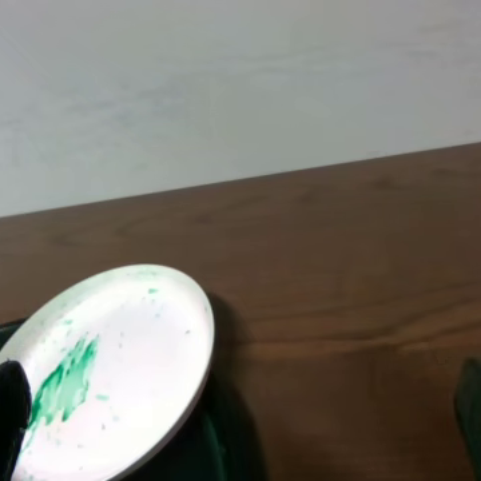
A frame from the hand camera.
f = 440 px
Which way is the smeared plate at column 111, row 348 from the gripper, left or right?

left

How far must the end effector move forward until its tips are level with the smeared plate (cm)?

18.9

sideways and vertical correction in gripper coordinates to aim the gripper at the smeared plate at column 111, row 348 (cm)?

left by 9.3 / down by 13.8

